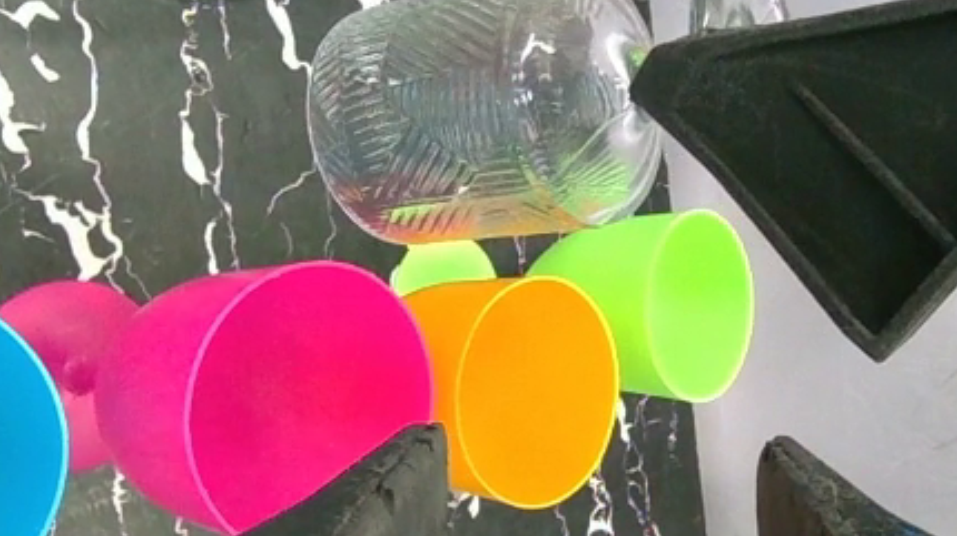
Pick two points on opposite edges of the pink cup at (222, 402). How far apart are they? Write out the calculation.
True size ~ 9.2 cm
Edges: (116, 463), (398, 302)
Size in the image = sqrt((398 - 116)**2 + (463 - 302)**2) = 325 px
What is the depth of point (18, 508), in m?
0.22
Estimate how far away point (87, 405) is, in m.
0.37
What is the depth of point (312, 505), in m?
0.11
